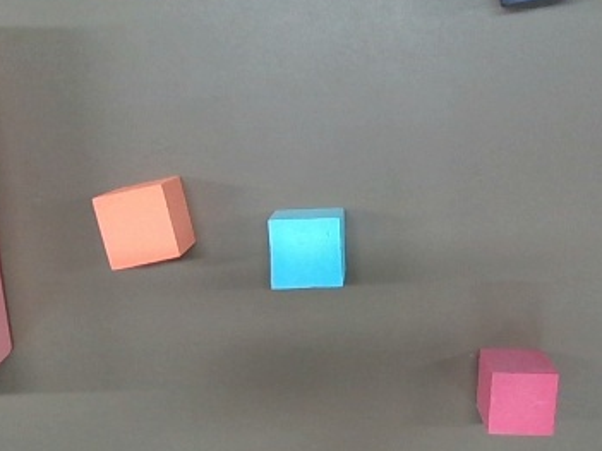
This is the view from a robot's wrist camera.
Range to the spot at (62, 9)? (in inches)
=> 23.1 in.
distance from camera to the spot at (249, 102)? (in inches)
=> 23.2 in.
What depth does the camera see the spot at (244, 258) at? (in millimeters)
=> 617 mm.
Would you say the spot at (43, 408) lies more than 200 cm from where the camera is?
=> No.
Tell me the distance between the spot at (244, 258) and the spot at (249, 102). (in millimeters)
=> 140 mm.
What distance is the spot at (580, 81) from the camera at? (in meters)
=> 0.563 m.
